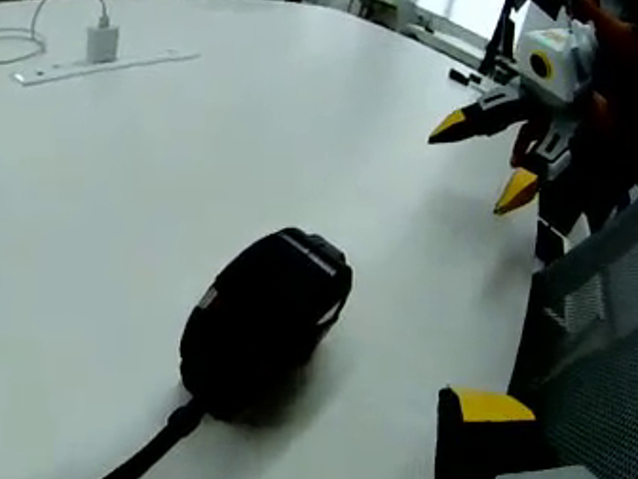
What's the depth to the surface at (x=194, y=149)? about 368 mm
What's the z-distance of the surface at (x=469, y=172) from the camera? about 575 mm
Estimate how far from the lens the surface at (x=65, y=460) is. about 139 mm
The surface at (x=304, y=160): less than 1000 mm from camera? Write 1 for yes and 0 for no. 1
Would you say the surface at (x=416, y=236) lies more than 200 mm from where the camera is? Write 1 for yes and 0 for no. 1
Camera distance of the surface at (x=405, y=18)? about 4962 mm
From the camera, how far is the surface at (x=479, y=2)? about 4601 mm
